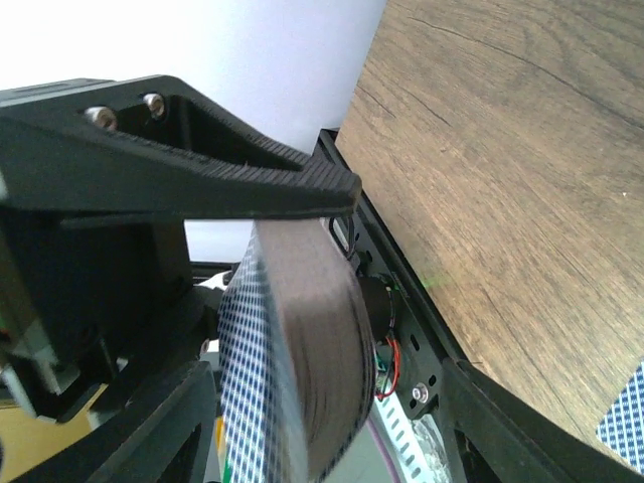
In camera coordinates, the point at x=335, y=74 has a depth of 53.2cm.
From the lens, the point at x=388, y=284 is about 37.2cm away.
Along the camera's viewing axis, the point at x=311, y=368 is 6.6cm out.
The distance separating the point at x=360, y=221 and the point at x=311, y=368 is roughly 38.1cm.
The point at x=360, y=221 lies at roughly 44.1cm from the camera.
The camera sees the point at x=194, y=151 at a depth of 12.1cm.
